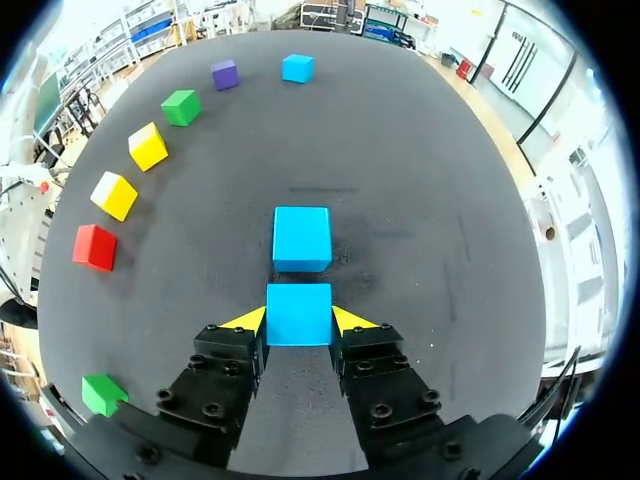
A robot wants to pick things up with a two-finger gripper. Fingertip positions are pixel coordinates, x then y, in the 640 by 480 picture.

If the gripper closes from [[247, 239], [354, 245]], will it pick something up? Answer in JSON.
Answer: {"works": true}

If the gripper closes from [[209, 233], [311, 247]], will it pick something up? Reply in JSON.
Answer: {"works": false, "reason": "finger_hits_object"}

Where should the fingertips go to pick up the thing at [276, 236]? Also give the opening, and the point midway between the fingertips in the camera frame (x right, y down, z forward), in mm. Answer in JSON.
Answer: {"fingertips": [[258, 246], [343, 247]], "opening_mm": 52, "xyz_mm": [-3, 9, 129]}

